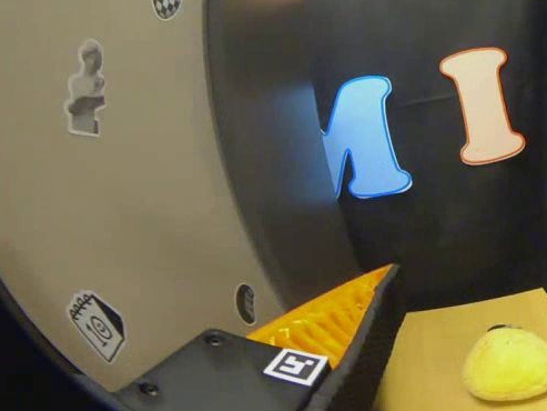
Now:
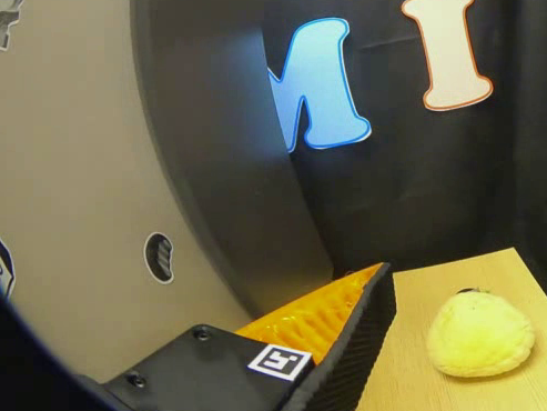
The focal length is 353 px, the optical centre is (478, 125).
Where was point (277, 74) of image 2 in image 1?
[324, 128]
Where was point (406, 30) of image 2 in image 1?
[444, 89]
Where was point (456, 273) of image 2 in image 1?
[490, 311]
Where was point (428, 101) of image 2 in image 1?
[465, 156]
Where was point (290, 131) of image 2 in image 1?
[337, 181]
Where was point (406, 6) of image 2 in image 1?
[444, 65]
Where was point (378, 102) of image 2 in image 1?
[418, 156]
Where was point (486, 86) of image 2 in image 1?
[519, 141]
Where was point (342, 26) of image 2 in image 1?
[384, 84]
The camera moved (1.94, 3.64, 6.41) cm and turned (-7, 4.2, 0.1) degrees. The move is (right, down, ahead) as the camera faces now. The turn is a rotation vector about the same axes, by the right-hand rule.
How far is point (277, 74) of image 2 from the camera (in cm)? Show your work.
In image 1: (324, 128)
Lens distortion: too large to triangulate
Depth ≈ 67.5 cm
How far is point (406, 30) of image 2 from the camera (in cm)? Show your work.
In image 1: (444, 89)
Lens distortion: too large to triangulate
Depth ≈ 77.4 cm
